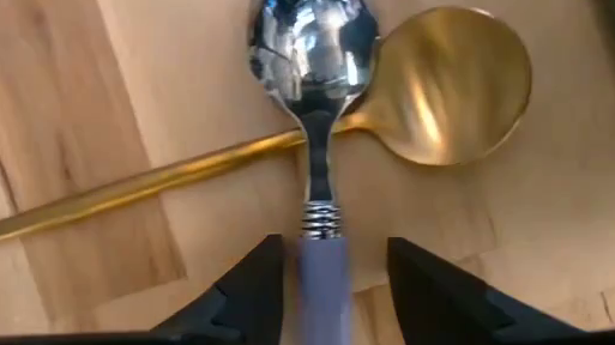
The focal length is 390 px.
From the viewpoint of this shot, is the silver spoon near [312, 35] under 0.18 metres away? Yes
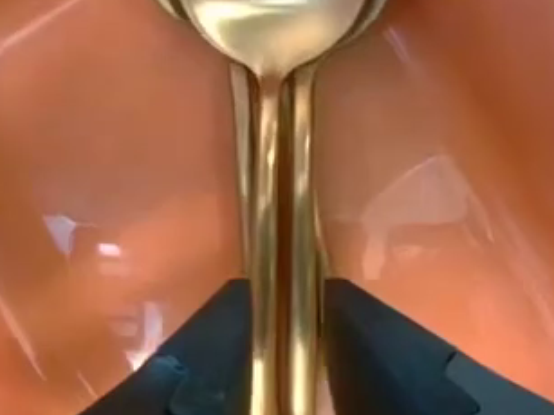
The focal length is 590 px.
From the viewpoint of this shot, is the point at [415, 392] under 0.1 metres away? Yes
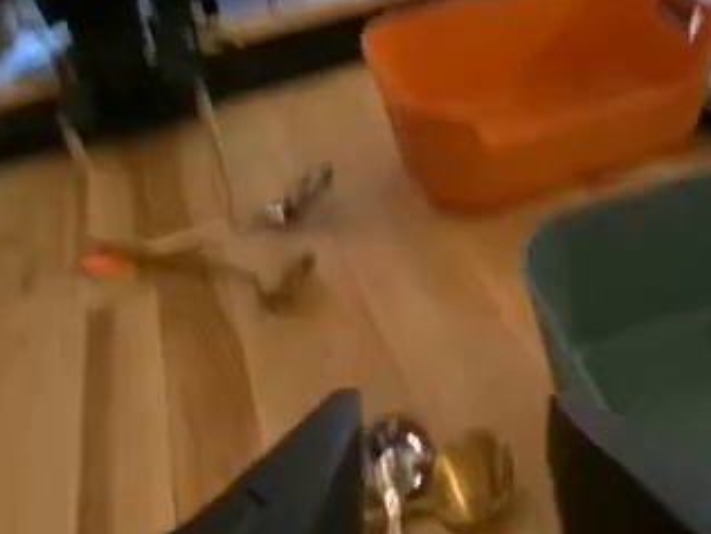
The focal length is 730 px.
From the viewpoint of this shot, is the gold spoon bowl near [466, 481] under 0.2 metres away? No
